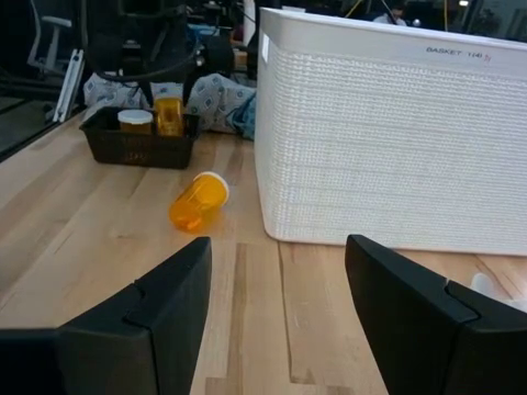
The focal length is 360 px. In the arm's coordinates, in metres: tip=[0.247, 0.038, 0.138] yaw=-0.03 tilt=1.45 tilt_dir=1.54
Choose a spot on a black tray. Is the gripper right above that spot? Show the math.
Black tray: pixel (141, 143)
Going straight down, the gripper lands: below the picture
Gap right in the picture ≈ -0.155 m
Gap up in the picture ≈ 0.369 m
Picture right, in the arm's axes = (cos(yaw), sin(yaw)) = (cos(-0.03), sin(-0.03)) = (1.000, -0.030)
Picture up, in the arm's axes = (-sin(yaw), cos(yaw)) = (0.030, 1.000)
Move = gap right × picture right + gap up × picture up = -0.155 × (1.000, -0.030) + 0.369 × (0.030, 1.000) = (-0.144, 0.374) m
Target = tip + move = (0.247, 0.038) + (-0.144, 0.374) = (0.103, 0.412) m
Length of the move = √((-0.144)² + 0.374²) = 0.401 m
Lined up (within 0.02 m)? 0.401 ≥ 0.02, so no
